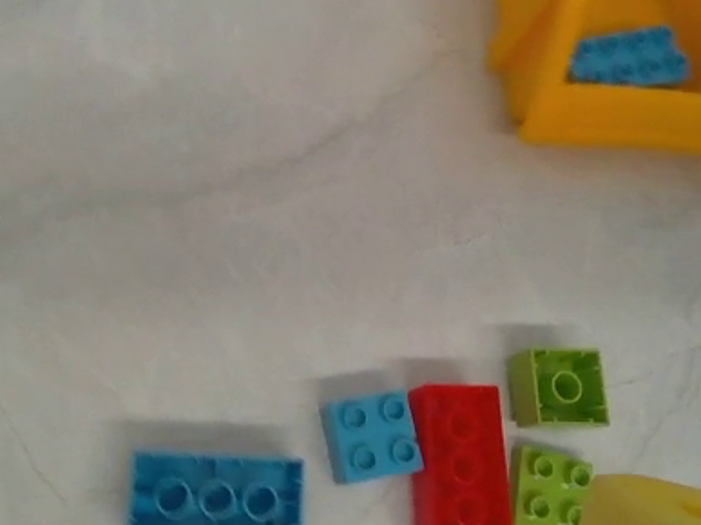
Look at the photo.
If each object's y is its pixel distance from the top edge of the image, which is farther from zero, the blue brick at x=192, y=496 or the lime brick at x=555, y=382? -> the blue brick
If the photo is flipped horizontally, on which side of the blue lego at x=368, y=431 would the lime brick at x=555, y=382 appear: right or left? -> left
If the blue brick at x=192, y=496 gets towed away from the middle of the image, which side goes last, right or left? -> right
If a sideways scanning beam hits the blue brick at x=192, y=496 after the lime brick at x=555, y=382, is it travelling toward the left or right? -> left
